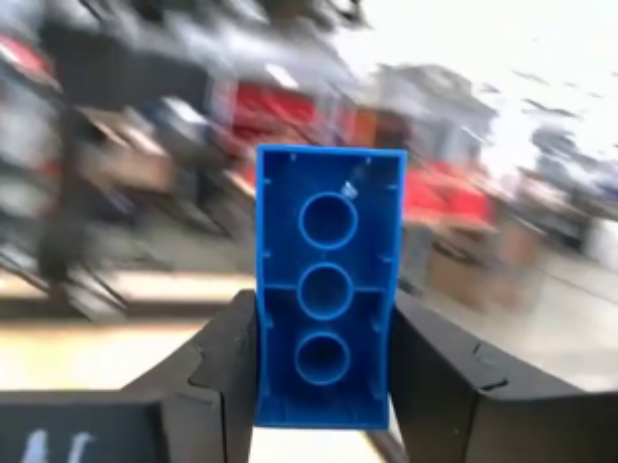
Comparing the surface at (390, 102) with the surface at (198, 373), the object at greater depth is the surface at (390, 102).
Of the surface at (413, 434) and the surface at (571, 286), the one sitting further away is the surface at (571, 286).
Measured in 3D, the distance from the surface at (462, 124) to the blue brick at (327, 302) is 4.30 meters.
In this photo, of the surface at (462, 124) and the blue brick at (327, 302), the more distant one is the surface at (462, 124).
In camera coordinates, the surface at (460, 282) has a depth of 3.56 meters.
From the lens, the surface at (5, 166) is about 2.41 meters away.
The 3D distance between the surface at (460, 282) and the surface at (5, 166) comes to 3.44 meters.
